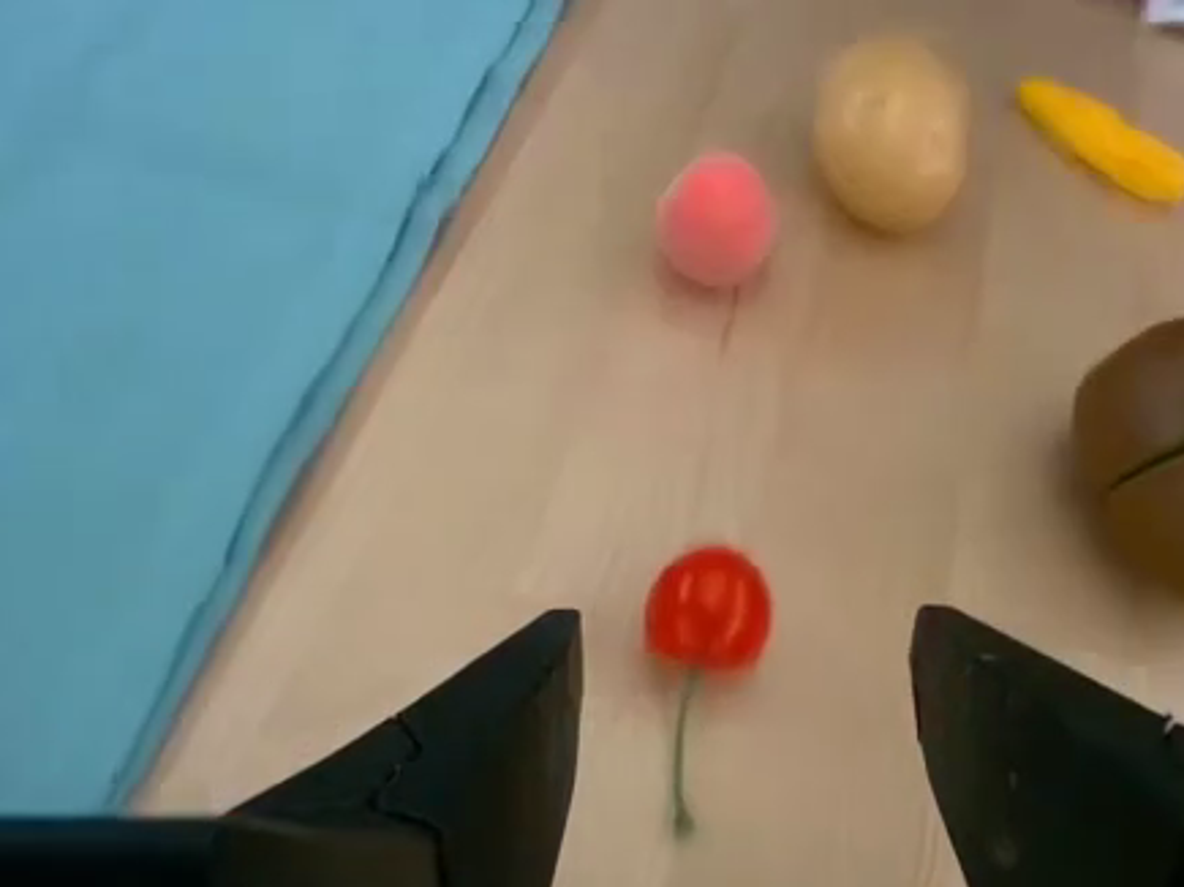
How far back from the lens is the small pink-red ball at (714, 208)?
It's 8.5 inches away.
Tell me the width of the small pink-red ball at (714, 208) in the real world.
I'd put it at 1.3 inches.
